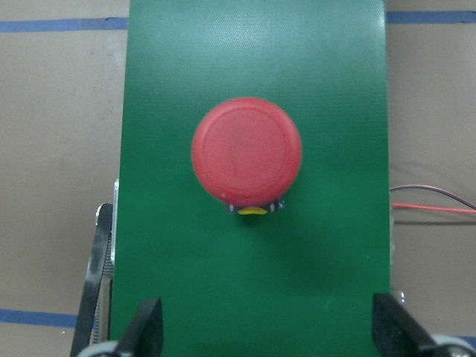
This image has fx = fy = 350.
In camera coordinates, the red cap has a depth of 0.143 meters.
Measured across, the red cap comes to 0.046 meters.
